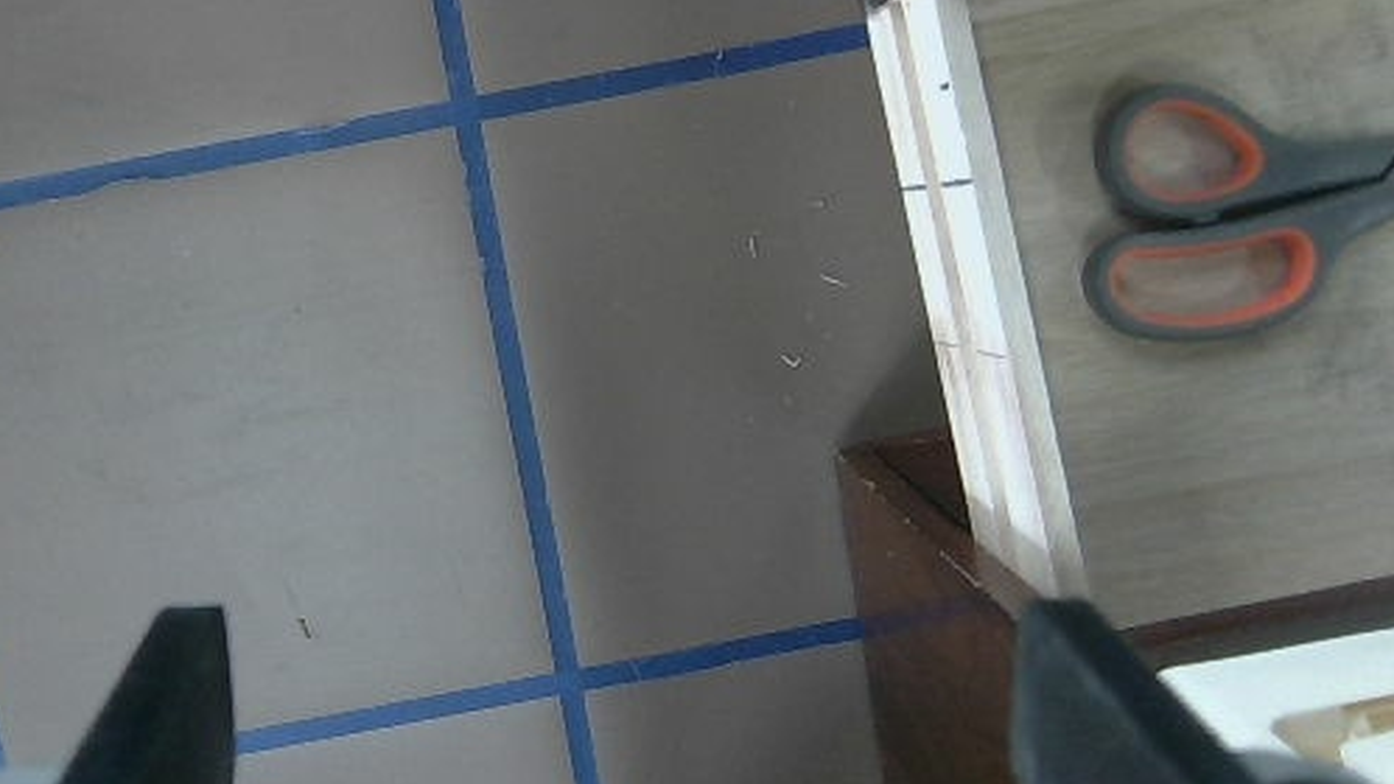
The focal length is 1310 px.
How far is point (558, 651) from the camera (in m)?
0.536
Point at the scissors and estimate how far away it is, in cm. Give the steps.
Position in the image: (1255, 211)
Endpoints: (1231, 333), (1255, 122)
Span in the image = √((1255 - 1231)² + (333 - 122)²) = 212 px
True span ≈ 6.3 cm
Distance = focal length × true span / span in the image = 1310 × 6.3 / 212 = 38.9 cm
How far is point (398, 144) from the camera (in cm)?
50.1
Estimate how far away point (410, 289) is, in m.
0.510
